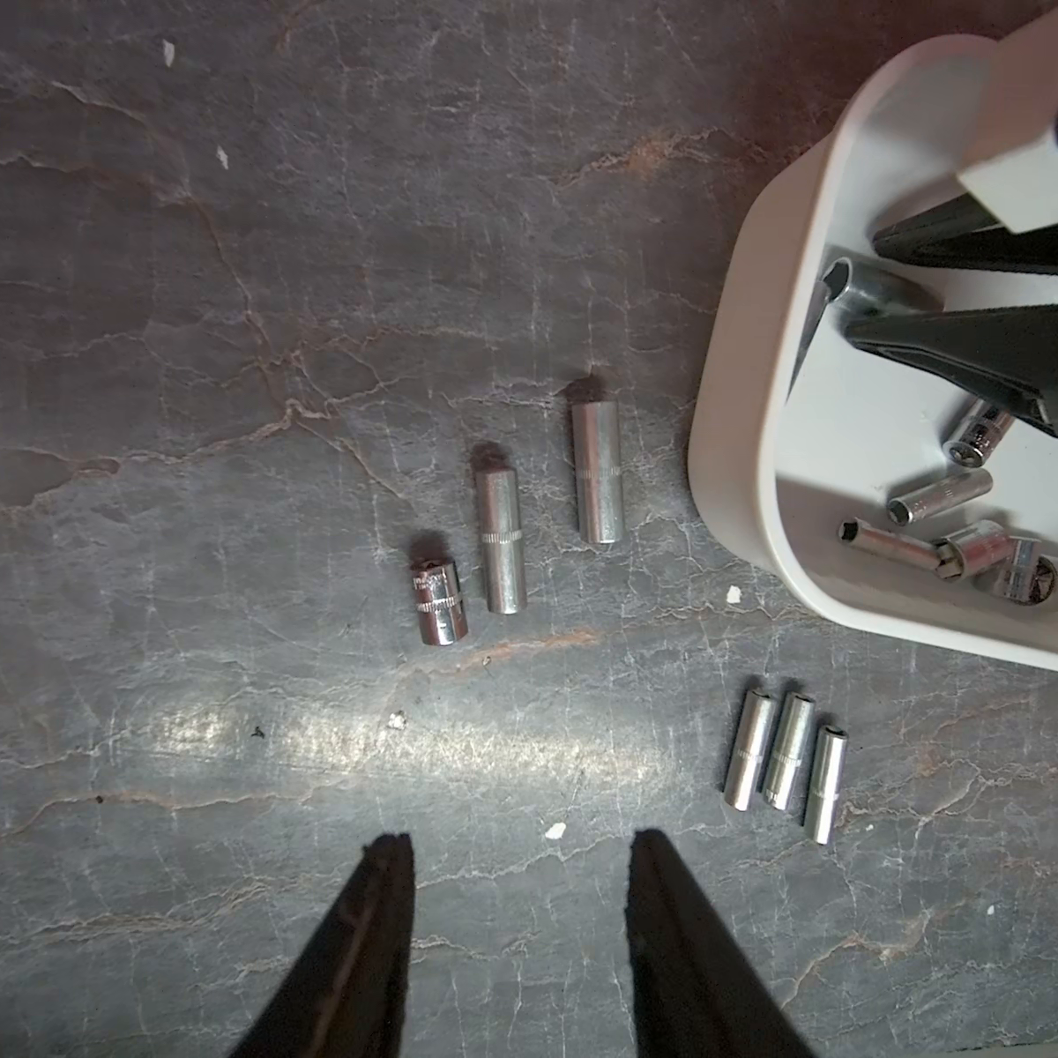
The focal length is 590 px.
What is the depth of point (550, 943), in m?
0.245
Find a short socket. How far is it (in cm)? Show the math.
Position in the image: (439, 604)
Edges: (432, 559), (446, 644)
Size in pixels = sqrt((446 - 432)**2 + (644 - 559)**2) = 86 px
True size ~ 2.8 cm
Depth = focal length * true size / size in pixels = 590 * 2.8 / 86 = 19.2 cm
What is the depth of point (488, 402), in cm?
21.2
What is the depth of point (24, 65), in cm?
16.8
